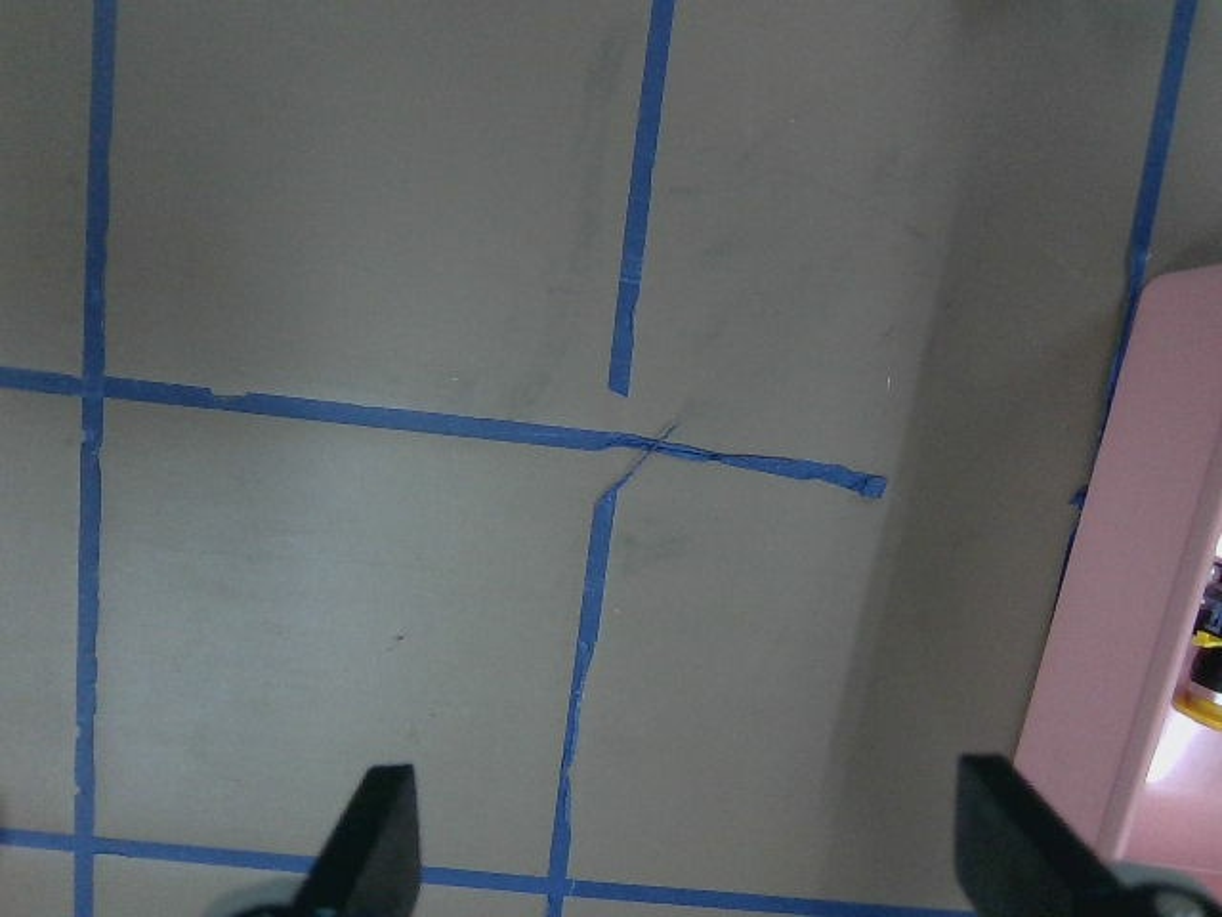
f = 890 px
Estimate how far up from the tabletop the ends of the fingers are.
0.272 meters
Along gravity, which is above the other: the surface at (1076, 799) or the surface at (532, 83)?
The surface at (1076, 799)
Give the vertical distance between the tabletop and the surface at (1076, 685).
0.038 meters
